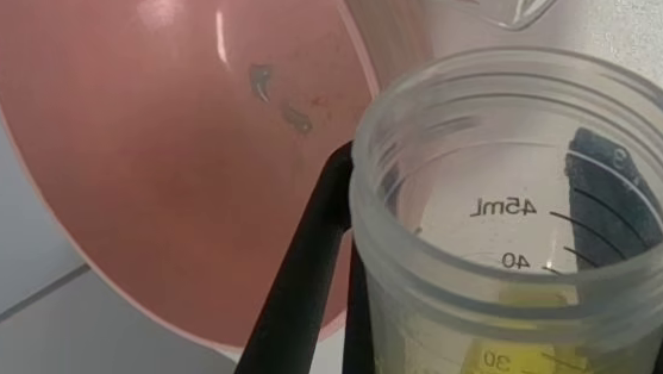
Point (x=50, y=110) is how far from point (x=12, y=19) in m? Reply in plain English. Estimated: 0.03 m.
How much farther off is point (x=260, y=14) than point (x=563, y=297) in m? Reply in plain English. Point (x=260, y=14) sits 0.19 m further back.
Give me the depth of point (x=648, y=279). Give it in m. Reply in plain English. Maybe 0.07 m.
how far between point (x=175, y=25) and point (x=182, y=243)
Give it in m. Reply in plain English. Around 0.07 m.
